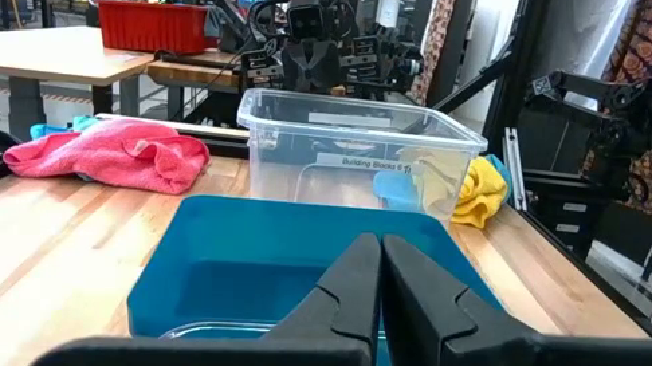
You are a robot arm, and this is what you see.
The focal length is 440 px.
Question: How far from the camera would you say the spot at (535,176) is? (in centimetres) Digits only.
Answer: 82.4

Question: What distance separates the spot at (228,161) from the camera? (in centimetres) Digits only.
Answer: 74.4

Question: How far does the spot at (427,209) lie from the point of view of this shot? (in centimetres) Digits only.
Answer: 47.0

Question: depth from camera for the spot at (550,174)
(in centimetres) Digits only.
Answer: 83.9

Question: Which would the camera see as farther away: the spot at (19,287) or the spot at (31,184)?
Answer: spot at (31,184)

